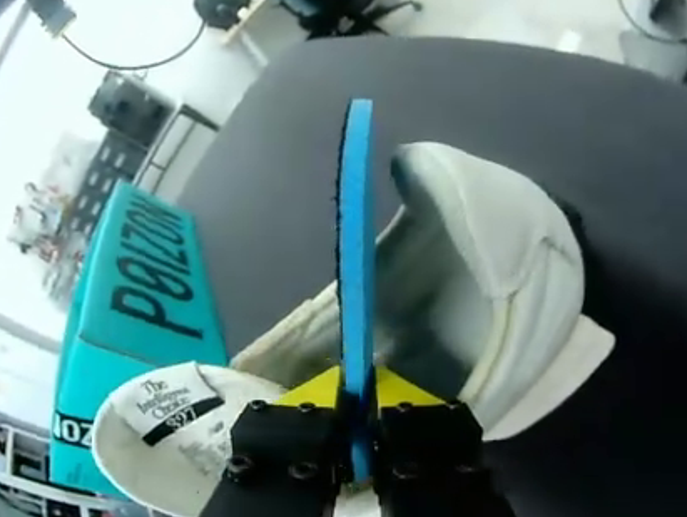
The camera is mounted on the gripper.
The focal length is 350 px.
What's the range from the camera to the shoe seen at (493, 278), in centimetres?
The shoe seen at (493, 278) has a depth from the camera of 10.1 cm.

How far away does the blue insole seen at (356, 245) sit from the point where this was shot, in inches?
In camera coordinates, the blue insole seen at (356, 245) has a depth of 3.7 in.

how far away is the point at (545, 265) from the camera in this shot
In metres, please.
Measured from the camera, the point at (545, 265) is 0.105 m away.

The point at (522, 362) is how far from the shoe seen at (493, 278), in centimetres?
The straight-line distance between the shoe seen at (493, 278) and the point at (522, 362) is 3.3 cm.

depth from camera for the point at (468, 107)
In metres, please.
The point at (468, 107) is at a depth of 0.242 m.

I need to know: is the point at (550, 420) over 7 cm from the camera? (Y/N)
Y

